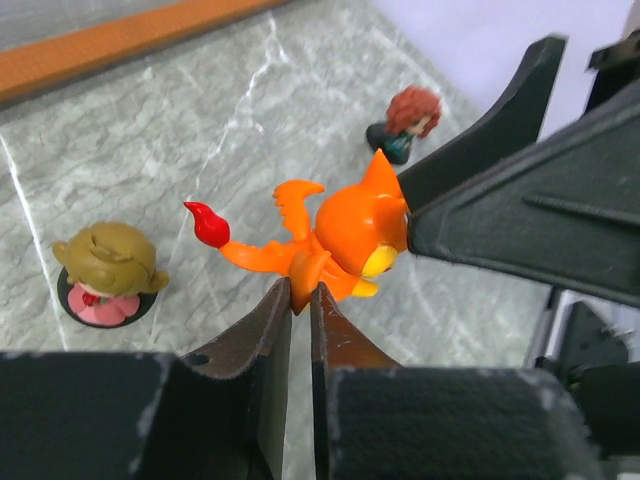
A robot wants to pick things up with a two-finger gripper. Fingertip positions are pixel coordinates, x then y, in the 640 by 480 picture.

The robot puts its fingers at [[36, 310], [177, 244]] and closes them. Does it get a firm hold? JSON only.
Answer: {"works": true}

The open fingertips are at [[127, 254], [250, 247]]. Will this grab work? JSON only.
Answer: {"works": false, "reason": "finger_hits_object"}

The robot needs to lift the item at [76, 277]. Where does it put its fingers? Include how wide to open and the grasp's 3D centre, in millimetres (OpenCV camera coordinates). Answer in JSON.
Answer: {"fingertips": [[35, 272], [184, 271]], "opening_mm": 62, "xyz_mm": [-95, 14, 182]}

